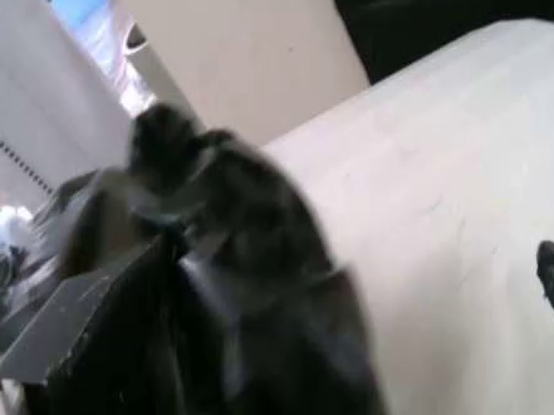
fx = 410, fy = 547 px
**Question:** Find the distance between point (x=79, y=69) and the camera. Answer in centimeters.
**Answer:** 123.7

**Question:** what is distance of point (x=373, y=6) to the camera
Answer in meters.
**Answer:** 0.407

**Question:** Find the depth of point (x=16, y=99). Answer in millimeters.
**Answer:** 1131

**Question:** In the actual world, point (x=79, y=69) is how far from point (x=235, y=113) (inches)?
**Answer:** 29.5

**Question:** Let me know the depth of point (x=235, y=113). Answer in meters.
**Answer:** 0.713

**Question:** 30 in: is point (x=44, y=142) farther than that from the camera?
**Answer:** Yes

